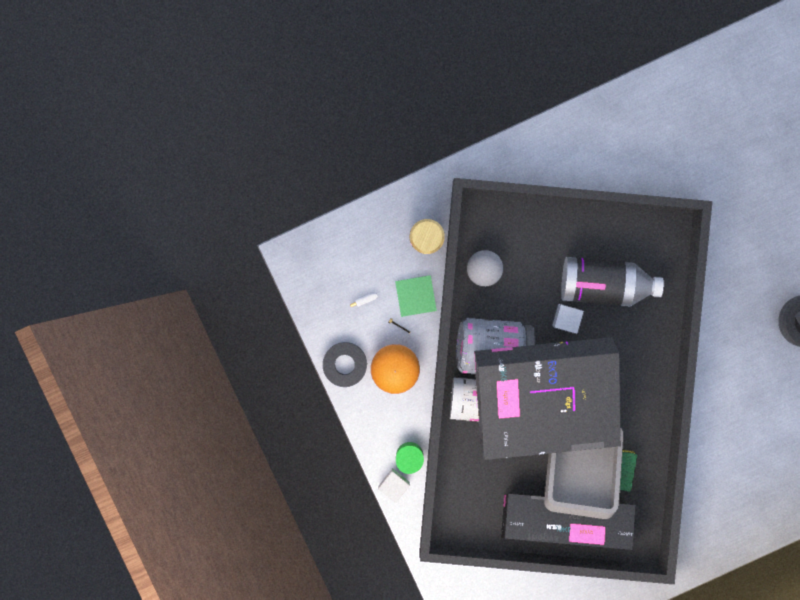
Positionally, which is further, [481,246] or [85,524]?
[85,524]

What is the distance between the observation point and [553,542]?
2.250 metres

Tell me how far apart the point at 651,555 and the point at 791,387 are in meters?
0.351

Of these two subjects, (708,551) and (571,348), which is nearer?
(571,348)

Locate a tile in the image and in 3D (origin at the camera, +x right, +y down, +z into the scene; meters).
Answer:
[415,296], at (0.025, -0.006, 2.311)

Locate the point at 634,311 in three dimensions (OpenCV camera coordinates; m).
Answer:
(0.375, 0.018, 2.315)

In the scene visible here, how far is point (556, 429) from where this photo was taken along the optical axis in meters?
2.208

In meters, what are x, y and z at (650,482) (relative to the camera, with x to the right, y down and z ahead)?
(0.402, 0.293, 2.327)

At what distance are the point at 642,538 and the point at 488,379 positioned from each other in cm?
40.5

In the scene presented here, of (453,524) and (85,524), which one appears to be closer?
(453,524)

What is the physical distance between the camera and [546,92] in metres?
3.118

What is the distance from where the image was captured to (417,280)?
2.310m

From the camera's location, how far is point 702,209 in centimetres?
223.9

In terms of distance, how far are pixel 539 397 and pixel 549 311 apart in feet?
0.613

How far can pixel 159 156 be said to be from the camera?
312.5 centimetres

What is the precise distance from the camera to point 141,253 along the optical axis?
10.283 feet

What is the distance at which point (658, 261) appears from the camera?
2312mm

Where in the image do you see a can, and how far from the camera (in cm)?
(426, 236), 218.0 cm

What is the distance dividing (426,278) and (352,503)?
983 millimetres
